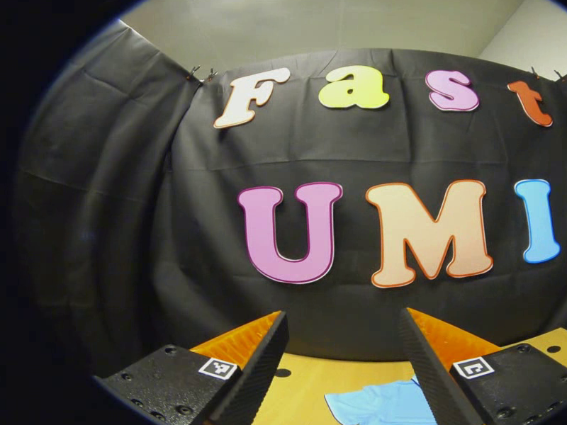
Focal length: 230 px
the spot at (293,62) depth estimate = 77 centimeters
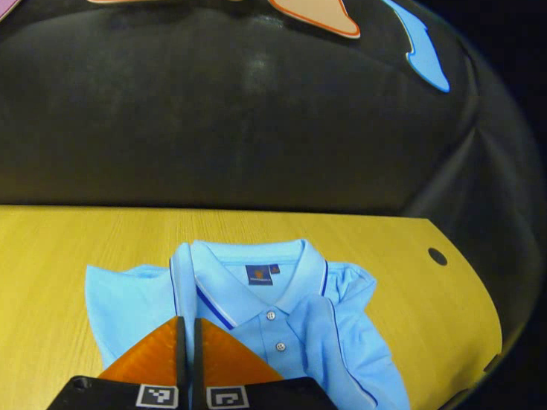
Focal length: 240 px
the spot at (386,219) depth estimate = 44 centimeters
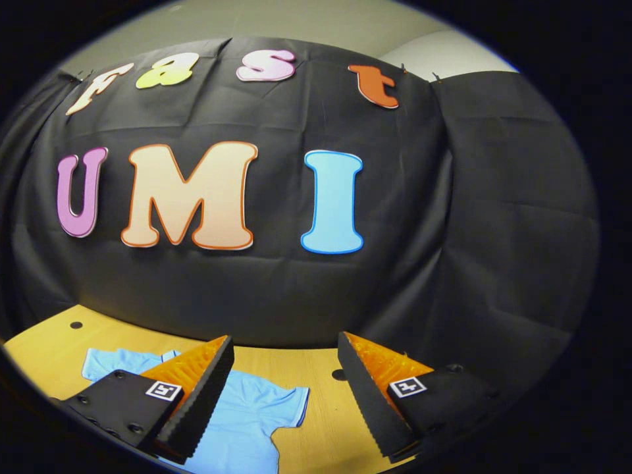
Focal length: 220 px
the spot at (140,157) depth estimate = 36 centimeters
